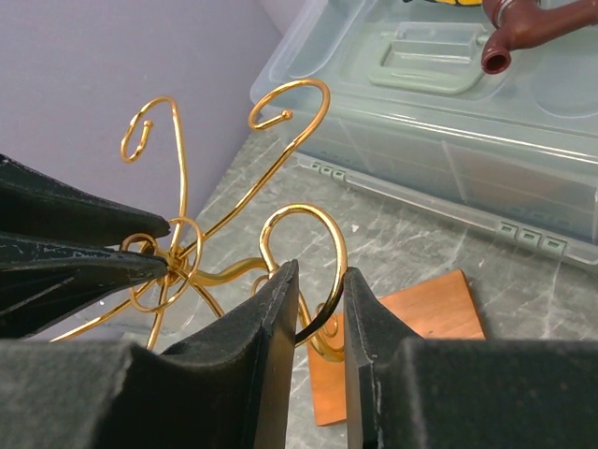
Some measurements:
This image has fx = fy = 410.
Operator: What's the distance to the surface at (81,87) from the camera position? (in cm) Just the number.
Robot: 61.0
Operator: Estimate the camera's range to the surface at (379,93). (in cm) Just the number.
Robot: 35.8
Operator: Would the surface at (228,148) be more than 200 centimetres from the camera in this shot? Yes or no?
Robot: no
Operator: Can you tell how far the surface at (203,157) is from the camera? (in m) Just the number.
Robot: 0.775
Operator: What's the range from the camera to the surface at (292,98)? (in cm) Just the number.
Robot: 42.9
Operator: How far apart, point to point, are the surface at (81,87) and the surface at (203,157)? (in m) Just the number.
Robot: 0.225
